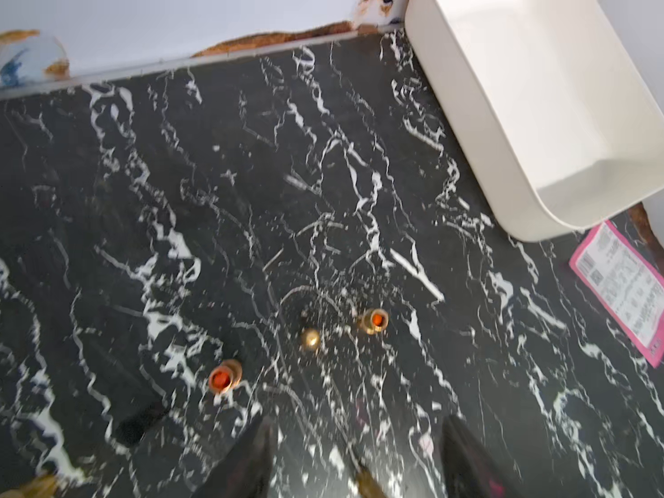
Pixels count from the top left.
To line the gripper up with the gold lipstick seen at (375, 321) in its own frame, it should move 13 millimetres to the right and 81 millimetres down.
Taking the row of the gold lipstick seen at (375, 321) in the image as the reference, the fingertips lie below it.
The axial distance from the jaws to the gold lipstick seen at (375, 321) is 161 millimetres.
